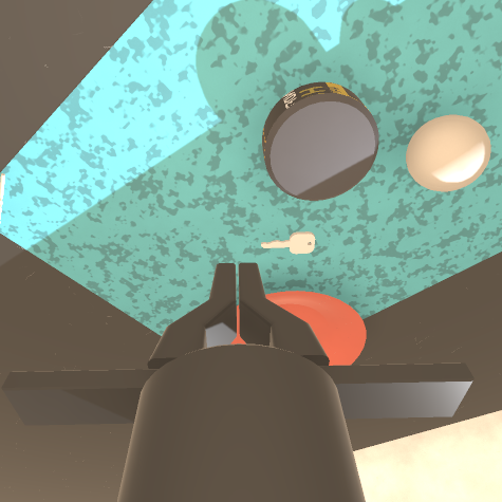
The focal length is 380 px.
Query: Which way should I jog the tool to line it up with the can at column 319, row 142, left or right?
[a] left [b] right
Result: b
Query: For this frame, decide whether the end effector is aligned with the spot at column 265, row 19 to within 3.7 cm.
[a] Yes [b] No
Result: b
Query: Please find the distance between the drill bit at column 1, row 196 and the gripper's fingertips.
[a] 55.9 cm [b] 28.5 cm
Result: b
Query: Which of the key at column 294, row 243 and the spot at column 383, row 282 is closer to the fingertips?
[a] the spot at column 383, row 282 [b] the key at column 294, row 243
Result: b
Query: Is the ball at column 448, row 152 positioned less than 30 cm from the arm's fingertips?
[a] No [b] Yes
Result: b
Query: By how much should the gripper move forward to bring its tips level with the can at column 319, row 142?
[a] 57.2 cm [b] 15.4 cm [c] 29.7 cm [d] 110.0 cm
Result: b
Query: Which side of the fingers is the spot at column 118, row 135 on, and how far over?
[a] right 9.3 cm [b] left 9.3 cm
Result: b
